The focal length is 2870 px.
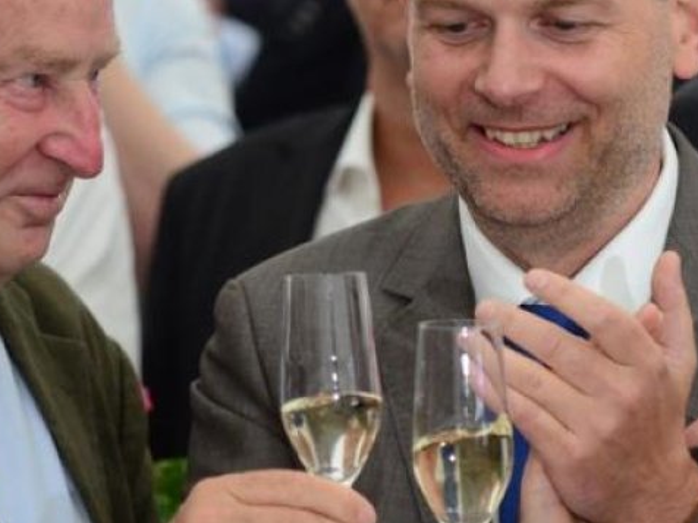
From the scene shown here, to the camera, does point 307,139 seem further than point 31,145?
Yes

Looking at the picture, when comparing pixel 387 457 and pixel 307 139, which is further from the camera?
pixel 307 139

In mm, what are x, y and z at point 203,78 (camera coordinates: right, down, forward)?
(-340, -427, 6692)

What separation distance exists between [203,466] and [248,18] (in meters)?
5.81

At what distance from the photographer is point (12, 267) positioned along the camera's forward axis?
3.69m

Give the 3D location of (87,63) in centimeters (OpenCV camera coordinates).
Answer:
(-34, -25, 369)

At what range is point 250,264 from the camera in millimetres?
5365

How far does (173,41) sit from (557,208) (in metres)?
3.12

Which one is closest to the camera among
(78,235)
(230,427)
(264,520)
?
(264,520)

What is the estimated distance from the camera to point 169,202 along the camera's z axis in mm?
5592

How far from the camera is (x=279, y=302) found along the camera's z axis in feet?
12.4

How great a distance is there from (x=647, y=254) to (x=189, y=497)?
2.59 feet

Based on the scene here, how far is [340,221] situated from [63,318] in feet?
4.34

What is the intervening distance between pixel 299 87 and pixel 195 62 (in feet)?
1.49

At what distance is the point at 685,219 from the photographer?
12.4ft

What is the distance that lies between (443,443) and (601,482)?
274 mm

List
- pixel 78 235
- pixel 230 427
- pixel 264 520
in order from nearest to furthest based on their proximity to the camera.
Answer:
1. pixel 264 520
2. pixel 230 427
3. pixel 78 235

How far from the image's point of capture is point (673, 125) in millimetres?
4327

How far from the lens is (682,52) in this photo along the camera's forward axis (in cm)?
386

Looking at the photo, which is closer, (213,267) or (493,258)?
(493,258)

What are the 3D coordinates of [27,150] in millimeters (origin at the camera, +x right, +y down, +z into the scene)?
(-408, -142, 3654)

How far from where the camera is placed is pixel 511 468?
3.34 m

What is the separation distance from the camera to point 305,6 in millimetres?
6939
